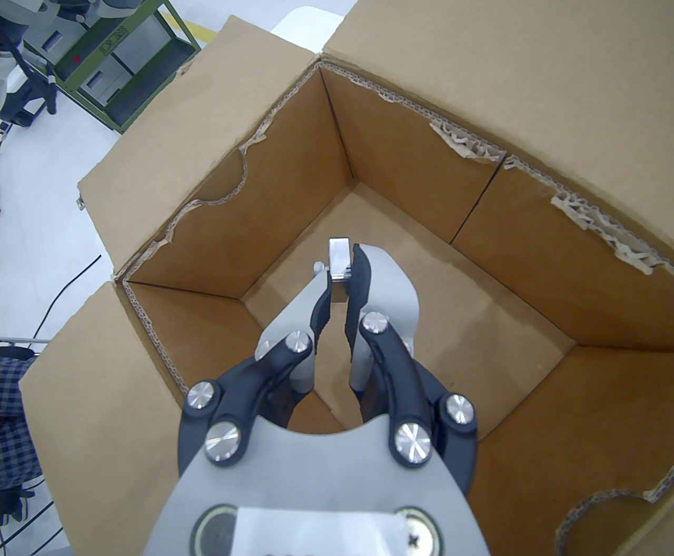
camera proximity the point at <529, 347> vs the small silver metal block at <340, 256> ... the small silver metal block at <340, 256>
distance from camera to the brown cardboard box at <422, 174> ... 20.1 centimeters
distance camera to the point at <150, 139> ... 21.1 centimeters
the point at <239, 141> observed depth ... 18.5 centimeters
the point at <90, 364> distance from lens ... 16.7 centimeters
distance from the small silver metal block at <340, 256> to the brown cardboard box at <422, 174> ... 12.7 centimeters
